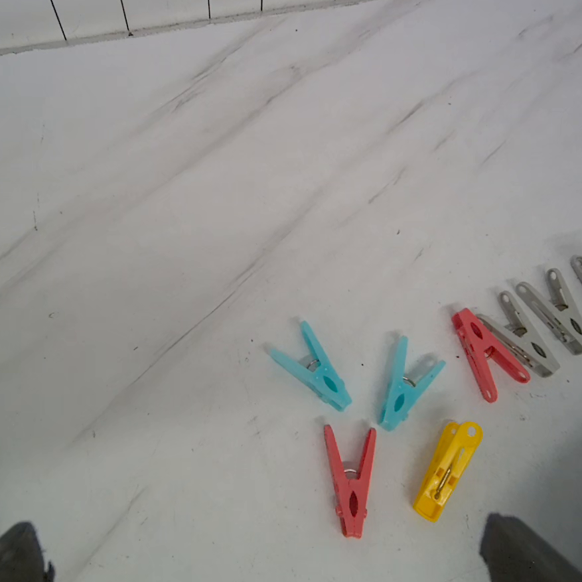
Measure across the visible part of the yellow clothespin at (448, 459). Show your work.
Physical size ≈ 5.5 cm
Opposite edges: (419, 513), (469, 422)
Apparent size = √((469 − 419)² + (513 − 422)²) = 104 px
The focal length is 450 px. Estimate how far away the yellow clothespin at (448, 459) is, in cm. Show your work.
Distance = focal length × physical size ÷ apparent size = 450 × 5.5 ÷ 104 = 23.8 cm
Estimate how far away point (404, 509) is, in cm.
25.4
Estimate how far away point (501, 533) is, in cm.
8.8
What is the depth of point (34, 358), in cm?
27.4
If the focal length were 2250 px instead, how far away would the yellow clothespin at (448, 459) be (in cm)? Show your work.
Distance = focal length × physical size ÷ apparent size = 2250 × 5.5 ÷ 104 = 119.0 cm
